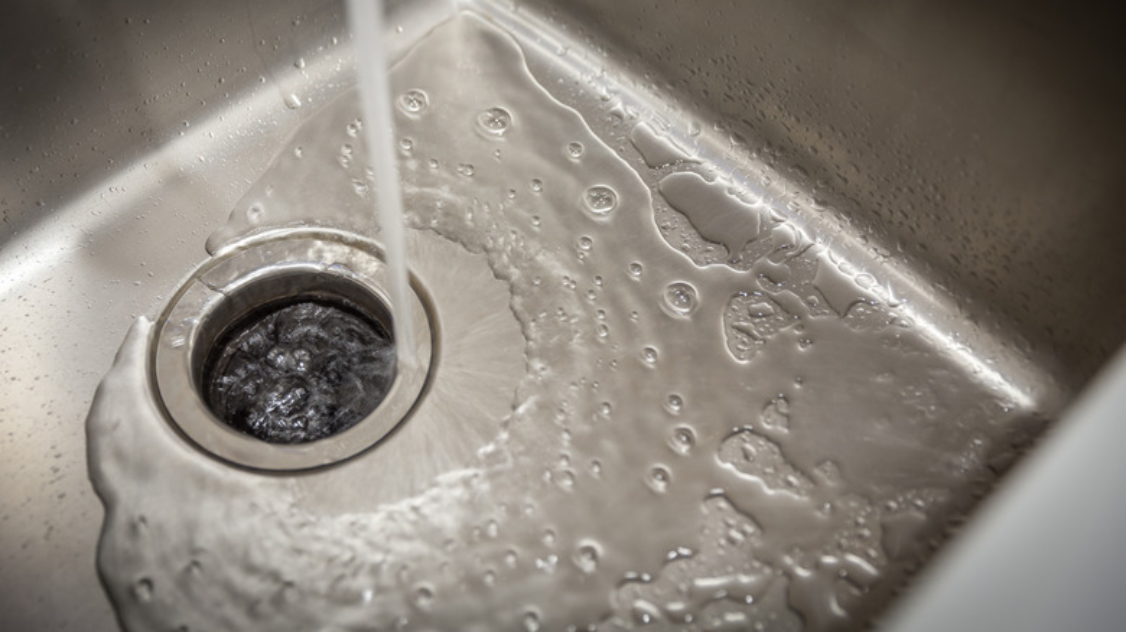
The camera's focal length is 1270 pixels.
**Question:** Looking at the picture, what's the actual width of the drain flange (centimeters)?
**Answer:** 11.3 cm

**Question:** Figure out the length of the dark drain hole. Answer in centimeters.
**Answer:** 7.9 cm

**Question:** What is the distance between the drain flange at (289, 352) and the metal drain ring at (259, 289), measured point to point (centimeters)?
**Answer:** 3.0 cm

